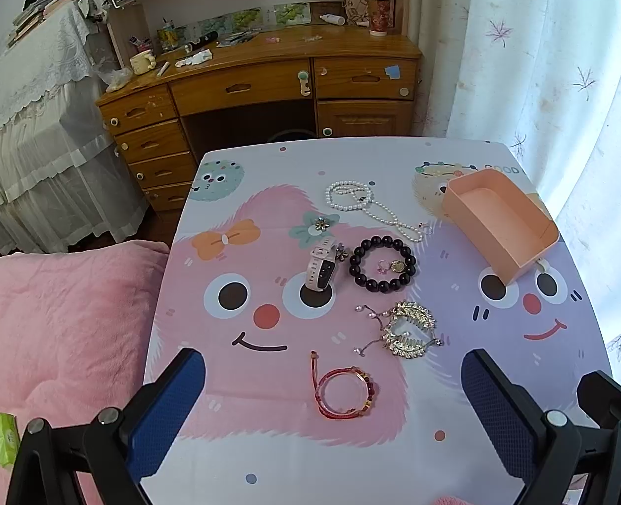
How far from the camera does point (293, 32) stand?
0.973 m

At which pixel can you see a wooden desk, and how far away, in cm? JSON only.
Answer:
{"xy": [257, 79], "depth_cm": 86.2}

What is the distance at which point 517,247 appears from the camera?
39.4cm

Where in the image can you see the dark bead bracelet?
(383, 264)

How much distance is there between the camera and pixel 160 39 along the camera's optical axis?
104.8 cm

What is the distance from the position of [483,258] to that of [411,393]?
22.5 cm

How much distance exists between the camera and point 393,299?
37.4 cm

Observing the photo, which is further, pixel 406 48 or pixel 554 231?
pixel 406 48

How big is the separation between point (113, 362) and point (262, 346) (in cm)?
40.2

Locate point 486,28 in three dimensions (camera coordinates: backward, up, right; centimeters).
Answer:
(-41.3, 46.1, 34.3)

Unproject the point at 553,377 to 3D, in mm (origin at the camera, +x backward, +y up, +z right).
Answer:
(-277, -161, 315)

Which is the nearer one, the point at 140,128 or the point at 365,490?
the point at 365,490

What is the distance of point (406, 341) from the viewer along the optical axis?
1.107ft

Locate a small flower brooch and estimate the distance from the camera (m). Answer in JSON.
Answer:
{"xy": [320, 226], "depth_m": 0.454}

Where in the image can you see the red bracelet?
[343, 392]

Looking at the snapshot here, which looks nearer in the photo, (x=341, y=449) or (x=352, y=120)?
(x=341, y=449)

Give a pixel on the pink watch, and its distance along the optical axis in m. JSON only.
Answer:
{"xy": [320, 269], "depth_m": 0.398}

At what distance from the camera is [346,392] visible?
313 millimetres

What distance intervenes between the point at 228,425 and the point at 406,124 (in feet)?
3.412

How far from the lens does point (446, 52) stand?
2.030 feet

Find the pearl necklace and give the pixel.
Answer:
(366, 205)

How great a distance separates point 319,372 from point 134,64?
1.245 meters

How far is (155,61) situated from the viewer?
971 millimetres
